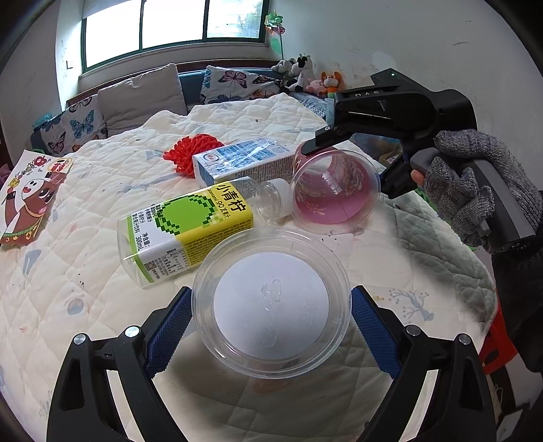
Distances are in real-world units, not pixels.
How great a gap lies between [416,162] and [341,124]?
0.245 ft

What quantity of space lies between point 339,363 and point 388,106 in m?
0.20

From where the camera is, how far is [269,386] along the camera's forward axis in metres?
0.11

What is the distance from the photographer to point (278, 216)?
0.20 meters

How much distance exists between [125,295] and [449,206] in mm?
287

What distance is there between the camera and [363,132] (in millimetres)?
154

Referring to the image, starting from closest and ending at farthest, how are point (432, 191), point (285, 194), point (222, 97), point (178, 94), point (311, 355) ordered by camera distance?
point (311, 355) → point (432, 191) → point (285, 194) → point (178, 94) → point (222, 97)

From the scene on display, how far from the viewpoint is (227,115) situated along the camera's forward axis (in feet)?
1.39

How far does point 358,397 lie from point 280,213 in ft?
0.58

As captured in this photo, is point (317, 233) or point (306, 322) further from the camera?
point (317, 233)

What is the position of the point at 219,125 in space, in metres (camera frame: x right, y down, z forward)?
(-0.109, -0.225, 0.395)

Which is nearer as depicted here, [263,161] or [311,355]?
[311,355]

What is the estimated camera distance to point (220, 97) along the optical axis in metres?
1.21

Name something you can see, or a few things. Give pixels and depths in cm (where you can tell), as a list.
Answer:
- clear plastic container [272,306]
- blue-white milk carton [244,162]: 21.4 cm
- cartoon picture card [27,197]
- clear bottle [190,228]
- red mesh [190,150]
- quilted table [85,279]

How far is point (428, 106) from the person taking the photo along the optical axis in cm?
11.1

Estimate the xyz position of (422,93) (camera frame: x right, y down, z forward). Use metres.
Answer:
(0.120, -0.109, 0.105)

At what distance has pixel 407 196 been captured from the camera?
0.29m

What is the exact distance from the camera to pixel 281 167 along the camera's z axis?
0.23m
